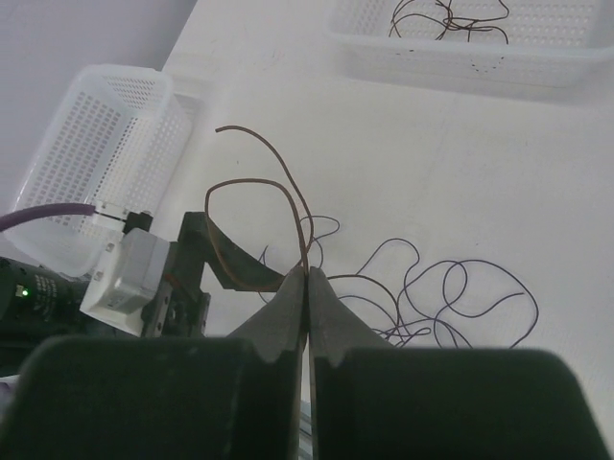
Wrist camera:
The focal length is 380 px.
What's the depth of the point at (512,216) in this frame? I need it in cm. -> The depth is 44.8 centimetres.
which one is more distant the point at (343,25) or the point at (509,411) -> The point at (343,25), I'd say.
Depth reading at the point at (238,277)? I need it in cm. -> It's 34.5 centimetres away.
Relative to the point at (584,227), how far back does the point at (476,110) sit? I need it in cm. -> That's about 8.4 centimetres.
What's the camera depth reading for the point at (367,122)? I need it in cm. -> The point at (367,122) sits about 55.8 centimetres away.
